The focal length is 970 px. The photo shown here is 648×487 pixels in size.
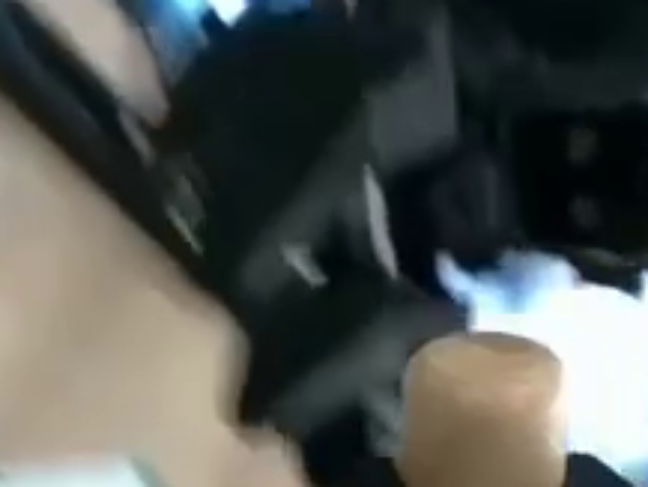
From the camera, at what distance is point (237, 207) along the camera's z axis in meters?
0.203

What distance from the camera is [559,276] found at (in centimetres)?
26.4

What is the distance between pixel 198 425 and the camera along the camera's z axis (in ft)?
1.987

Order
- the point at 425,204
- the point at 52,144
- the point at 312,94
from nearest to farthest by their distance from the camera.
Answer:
the point at 312,94 < the point at 425,204 < the point at 52,144

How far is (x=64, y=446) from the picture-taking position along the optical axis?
0.521 m

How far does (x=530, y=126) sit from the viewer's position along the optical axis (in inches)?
10.05

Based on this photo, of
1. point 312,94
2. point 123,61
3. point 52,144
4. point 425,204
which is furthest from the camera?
point 123,61

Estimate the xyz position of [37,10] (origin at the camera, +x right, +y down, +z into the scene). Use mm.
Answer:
(-193, -157, 700)

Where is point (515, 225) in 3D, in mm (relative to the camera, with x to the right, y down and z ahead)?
(52, -5, 263)

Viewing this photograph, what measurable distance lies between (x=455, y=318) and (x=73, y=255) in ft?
1.326

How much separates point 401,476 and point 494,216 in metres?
0.171

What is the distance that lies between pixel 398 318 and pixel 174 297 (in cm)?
44.3

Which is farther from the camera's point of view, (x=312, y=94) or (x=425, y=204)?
(x=425, y=204)

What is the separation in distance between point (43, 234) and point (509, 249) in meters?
0.400

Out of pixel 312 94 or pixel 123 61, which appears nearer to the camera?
pixel 312 94

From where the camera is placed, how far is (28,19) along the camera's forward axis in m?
0.681

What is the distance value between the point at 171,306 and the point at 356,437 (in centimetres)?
38.0

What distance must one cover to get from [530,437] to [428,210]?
0.544 ft

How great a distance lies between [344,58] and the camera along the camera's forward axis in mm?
220

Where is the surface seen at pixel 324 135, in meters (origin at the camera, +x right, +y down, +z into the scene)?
(0.001, -0.022, 0.212)

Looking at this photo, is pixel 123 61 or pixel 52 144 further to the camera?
pixel 123 61

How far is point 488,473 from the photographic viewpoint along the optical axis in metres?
0.090

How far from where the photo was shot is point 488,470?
3.55 inches
